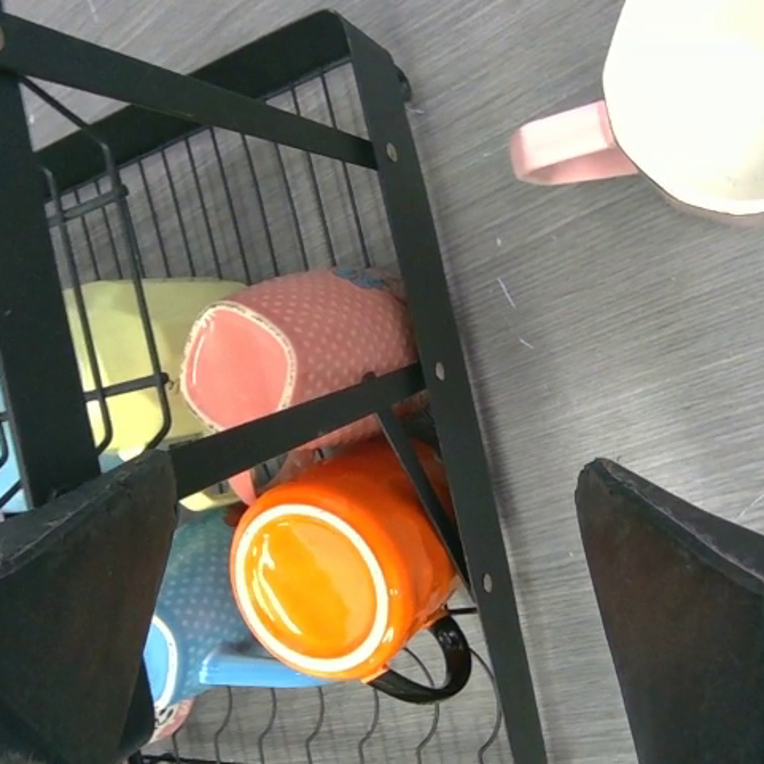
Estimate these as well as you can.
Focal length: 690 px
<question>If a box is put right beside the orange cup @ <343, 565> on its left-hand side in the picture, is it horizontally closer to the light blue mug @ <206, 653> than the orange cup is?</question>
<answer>Yes</answer>
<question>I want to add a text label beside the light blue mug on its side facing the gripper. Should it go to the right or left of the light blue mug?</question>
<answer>Right</answer>
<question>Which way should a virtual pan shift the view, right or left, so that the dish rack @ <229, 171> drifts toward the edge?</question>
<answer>Right</answer>
